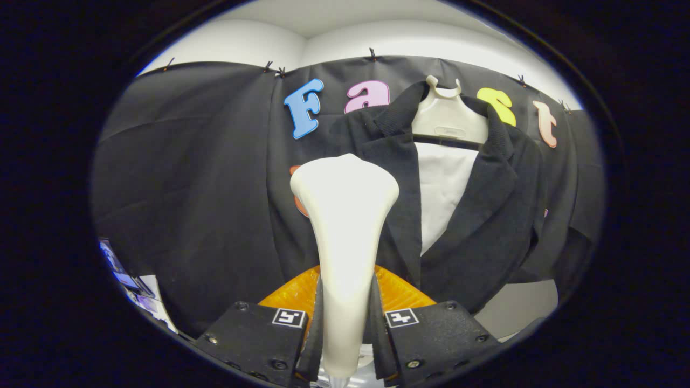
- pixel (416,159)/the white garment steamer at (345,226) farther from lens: Pixel (416,159).
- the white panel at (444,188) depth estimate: 19.4 centimeters.
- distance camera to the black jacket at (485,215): 15.9 centimeters.
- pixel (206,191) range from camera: 53.4 centimeters.
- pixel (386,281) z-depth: 10.3 centimeters.
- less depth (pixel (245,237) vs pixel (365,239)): Pixel (365,239).
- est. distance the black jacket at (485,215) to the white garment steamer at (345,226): 17.1 centimeters.
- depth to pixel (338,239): 11.3 centimeters.
